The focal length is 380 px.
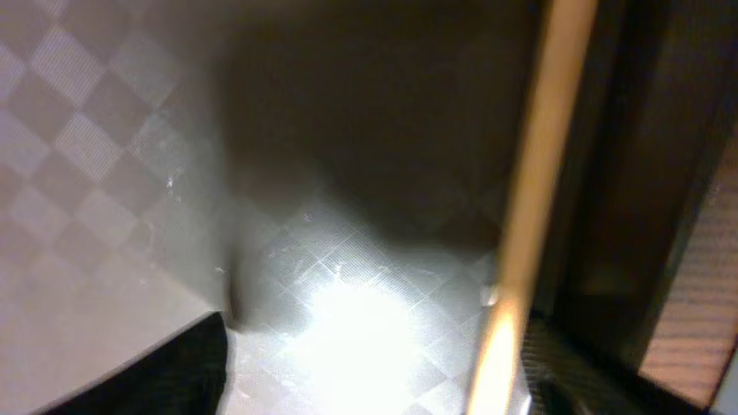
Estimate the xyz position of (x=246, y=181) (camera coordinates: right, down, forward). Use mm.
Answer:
(-28, -6, 89)

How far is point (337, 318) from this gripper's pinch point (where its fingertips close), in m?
0.011

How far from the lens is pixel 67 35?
0.080 meters

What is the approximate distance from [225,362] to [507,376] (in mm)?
75

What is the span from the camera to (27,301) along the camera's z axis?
0.106 metres

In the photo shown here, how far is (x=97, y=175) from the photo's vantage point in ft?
0.298

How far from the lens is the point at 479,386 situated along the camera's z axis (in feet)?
0.349

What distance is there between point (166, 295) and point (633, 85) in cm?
12.2

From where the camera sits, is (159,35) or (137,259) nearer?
(159,35)

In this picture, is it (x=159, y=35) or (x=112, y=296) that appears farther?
(x=112, y=296)

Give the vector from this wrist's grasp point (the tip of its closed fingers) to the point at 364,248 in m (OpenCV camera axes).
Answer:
(0.000, -0.024, -0.001)

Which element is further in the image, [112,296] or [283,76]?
[112,296]

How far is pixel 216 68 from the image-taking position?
0.263ft

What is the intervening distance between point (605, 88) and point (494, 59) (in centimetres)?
2.3

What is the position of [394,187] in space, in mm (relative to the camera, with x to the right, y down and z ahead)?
(7, -4, 87)

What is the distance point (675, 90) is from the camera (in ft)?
0.244

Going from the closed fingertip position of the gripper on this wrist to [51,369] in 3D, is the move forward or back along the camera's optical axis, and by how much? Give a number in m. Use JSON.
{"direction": "forward", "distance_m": 0.020}

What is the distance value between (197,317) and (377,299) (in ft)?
0.167

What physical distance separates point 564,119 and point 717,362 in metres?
0.084

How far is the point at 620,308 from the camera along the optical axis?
0.093 meters

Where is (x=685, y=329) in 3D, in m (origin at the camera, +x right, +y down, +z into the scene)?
(0.084, 0.032, 0.097)

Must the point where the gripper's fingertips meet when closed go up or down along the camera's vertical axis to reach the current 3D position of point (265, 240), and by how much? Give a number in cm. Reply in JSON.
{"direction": "up", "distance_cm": 2.6}

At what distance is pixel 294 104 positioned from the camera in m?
0.082

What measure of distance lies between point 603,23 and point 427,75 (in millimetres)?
35

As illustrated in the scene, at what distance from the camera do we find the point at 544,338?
0.262 ft
